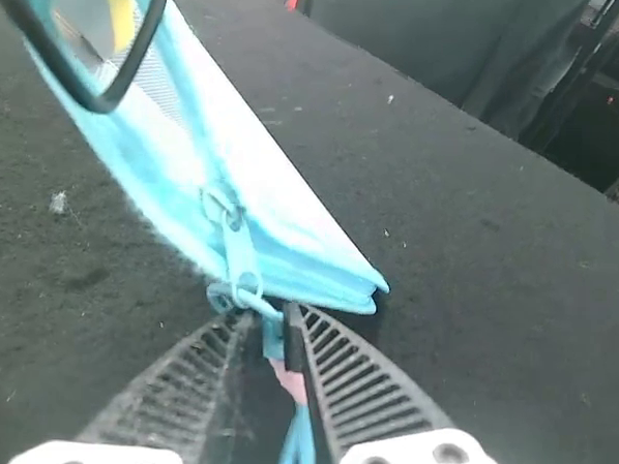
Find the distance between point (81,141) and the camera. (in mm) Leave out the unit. 321
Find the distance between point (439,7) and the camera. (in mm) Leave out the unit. 741
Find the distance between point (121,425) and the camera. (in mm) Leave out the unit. 88
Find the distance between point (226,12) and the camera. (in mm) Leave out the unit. 483
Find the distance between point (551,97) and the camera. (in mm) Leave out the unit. 929
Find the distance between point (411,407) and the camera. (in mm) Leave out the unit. 93
